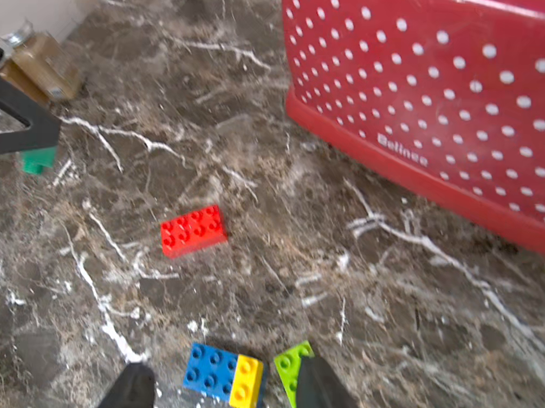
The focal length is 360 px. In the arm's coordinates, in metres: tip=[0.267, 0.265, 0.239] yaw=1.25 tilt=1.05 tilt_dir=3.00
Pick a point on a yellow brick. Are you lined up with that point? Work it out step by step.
Yellow brick: at (251, 367)
Where the gripper would land if lowered straight down: (313, 404)
Offset right in the picture ≈ -0.042 m
Offset up in the picture ≈ 0.023 m
Picture right, in the arm's axes = (cos(yaw), sin(yaw)) = (cos(1.25), sin(1.25)) = (0.315, 0.949)
Picture up, in the arm's axes = (-sin(yaw), cos(yaw)) = (-0.949, 0.315)
Move = offset right × picture right + offset up × picture up = -0.042 × (0.315, 0.949) + 0.023 × (-0.949, 0.315) = (-0.035, -0.033) m
Goal = tip + move = (0.267, 0.265) + (-0.035, -0.033) = (0.232, 0.232) m
Length of the move = √((-0.035)² + (-0.033)²) = 0.048 m
Lined up (within 0.02 m)? 0.048 ≥ 0.02, so no
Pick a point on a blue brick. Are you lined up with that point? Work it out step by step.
Blue brick: at (211, 364)
Where the gripper would land if lowered straight down: (313, 404)
Offset right in the picture ≈ -0.077 m
Offset up in the picture ≈ 0.025 m
Picture right, in the arm's axes = (cos(yaw), sin(yaw)) = (cos(1.25), sin(1.25)) = (0.315, 0.949)
Picture up, in the arm's axes = (-sin(yaw), cos(yaw)) = (-0.949, 0.315)
Move = offset right × picture right + offset up × picture up = -0.077 × (0.315, 0.949) + 0.025 × (-0.949, 0.315) = (-0.048, -0.065) m
Goal = tip + move = (0.267, 0.265) + (-0.048, -0.065) = (0.219, 0.200) m
Length of the move = √((-0.048)² + (-0.065)²) = 0.081 m
Lined up (within 0.02 m)? 0.081 ≥ 0.02, so no
